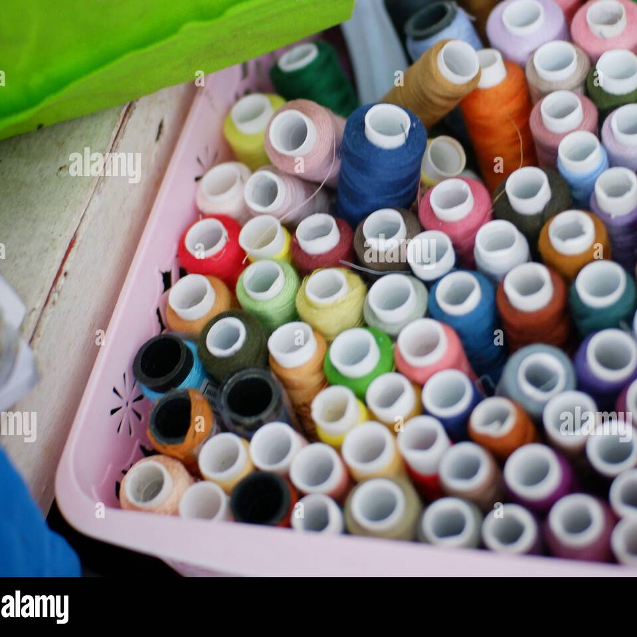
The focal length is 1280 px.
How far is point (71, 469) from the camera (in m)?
0.395
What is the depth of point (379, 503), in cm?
38.0
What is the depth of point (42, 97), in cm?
41.9
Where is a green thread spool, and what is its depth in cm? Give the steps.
Pixel: (314, 78)
Edge pixels: (279, 58), (357, 101)
Size in the image = √((357 - 279)² + (101 - 58)²) = 89 px
Physical size ≈ 3.3 cm
Depth = focal length × physical size / size in the image = 1280 × 3.3 / 89 = 47.5 cm
